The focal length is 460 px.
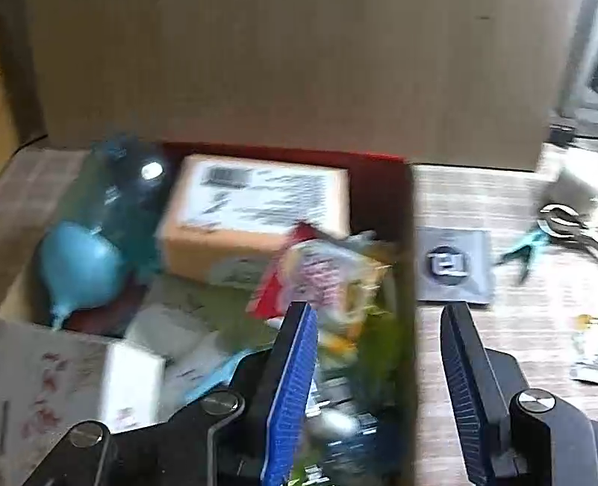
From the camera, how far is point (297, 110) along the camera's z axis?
41.8 cm

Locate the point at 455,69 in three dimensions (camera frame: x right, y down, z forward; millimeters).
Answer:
(136, -154, 368)

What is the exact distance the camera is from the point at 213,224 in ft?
0.881

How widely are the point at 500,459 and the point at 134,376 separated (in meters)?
0.175

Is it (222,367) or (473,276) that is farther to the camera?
(473,276)

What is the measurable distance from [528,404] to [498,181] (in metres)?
0.386

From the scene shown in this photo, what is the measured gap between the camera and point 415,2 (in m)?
0.337

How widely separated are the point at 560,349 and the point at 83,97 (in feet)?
1.684

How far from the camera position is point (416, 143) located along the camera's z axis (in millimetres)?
422

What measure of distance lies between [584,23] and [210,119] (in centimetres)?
41.9

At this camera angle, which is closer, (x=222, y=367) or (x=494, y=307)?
(x=222, y=367)

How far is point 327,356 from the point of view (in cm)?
24.3

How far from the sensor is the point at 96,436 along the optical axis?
0.073 metres

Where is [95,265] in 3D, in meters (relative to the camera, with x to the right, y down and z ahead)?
(-0.128, 0.016, 0.268)

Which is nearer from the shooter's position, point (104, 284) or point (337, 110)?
point (104, 284)

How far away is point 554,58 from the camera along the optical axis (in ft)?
1.122

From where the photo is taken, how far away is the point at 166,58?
1.324ft
